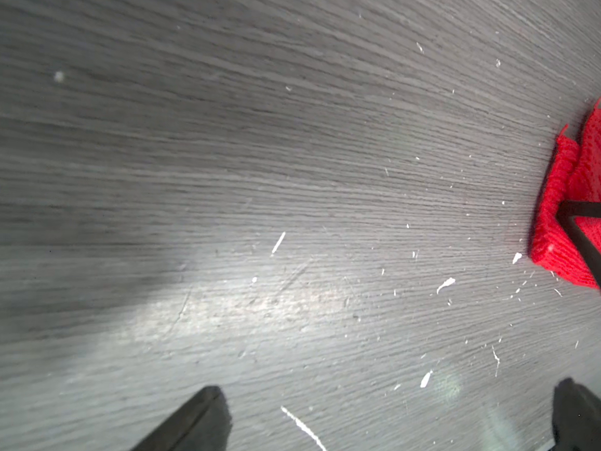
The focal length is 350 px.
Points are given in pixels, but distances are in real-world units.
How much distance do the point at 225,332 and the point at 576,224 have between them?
0.240 metres

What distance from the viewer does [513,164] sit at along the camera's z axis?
7.93 inches

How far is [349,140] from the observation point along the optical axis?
15.0cm

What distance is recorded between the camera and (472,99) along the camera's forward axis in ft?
0.569

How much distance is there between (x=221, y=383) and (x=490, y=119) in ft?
0.608

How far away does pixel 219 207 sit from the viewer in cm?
13.6

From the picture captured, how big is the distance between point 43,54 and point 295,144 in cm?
7.3

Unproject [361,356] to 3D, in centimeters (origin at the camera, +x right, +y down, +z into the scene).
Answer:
(3.3, 6.4, 18.3)

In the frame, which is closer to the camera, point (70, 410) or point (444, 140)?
point (70, 410)

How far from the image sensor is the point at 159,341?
140 millimetres

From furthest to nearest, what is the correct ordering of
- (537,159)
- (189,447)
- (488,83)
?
(537,159)
(488,83)
(189,447)

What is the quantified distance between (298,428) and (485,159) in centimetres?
17.0

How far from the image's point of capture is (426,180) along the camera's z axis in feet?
0.570

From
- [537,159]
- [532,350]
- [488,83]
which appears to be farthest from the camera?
[532,350]

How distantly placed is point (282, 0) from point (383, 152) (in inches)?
2.75

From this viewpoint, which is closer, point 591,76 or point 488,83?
point 488,83

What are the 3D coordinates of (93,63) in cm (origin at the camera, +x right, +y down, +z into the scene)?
(-5.6, -4.3, 11.3)

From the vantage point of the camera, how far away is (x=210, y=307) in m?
0.144

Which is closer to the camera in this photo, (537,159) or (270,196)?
(270,196)

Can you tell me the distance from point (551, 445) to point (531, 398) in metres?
0.105

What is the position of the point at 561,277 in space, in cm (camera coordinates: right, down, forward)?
(22.4, 4.3, 26.0)

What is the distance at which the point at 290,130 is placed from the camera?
0.456 ft

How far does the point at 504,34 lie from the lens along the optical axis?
17.2 cm
